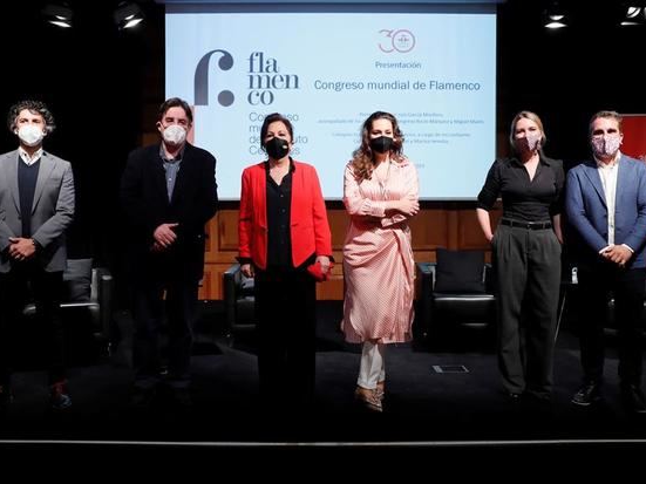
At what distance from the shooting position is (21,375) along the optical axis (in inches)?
162

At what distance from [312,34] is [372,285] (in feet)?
11.8

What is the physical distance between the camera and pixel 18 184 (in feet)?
10.8

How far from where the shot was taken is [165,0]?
6.22 metres

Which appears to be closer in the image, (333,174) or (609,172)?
(609,172)

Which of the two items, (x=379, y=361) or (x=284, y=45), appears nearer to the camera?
(x=379, y=361)

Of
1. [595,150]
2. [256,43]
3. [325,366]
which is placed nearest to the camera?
[595,150]

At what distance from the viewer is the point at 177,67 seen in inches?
243

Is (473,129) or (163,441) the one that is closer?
(163,441)

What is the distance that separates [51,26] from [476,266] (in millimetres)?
4545

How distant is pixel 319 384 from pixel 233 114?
10.5ft

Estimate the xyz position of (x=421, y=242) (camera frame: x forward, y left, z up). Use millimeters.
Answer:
(6770, -1019, 0)

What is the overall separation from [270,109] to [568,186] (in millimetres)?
3435

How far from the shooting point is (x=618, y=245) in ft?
10.7

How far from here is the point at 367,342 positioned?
3403mm

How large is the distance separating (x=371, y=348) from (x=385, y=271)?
418 millimetres

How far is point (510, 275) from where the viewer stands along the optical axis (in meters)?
3.45

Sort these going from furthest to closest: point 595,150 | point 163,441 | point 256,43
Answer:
point 256,43, point 595,150, point 163,441

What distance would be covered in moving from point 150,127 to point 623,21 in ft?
15.0

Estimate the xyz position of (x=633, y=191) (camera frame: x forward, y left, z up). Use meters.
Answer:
(3.31, -1.57, 0.25)

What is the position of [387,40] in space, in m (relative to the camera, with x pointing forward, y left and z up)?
(6.17, -0.61, 1.90)

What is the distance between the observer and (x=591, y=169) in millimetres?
3380

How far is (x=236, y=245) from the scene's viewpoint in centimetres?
675
